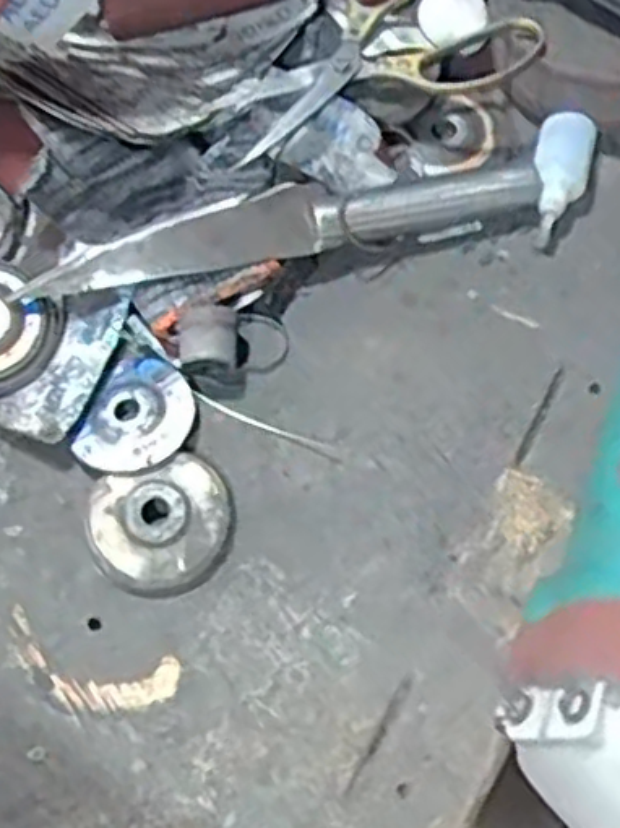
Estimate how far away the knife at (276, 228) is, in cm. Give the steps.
Edges: (21, 288), (541, 191)
True size across the line of sight ~ 32.6 cm
Size in the image = sqrt((541 - 21)**2 + (288 - 191)**2) = 529 px
Focal length ~ 970 px
Depth = focal length * true size / size in the image = 970 * 32.6 / 529 = 59.8 cm
